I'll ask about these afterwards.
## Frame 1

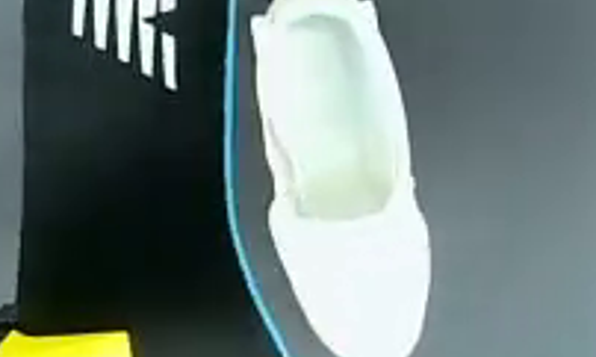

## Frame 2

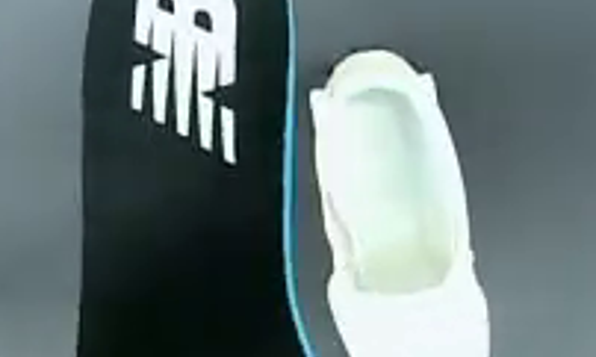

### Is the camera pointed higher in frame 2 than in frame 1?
Yes

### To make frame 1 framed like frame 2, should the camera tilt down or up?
Up

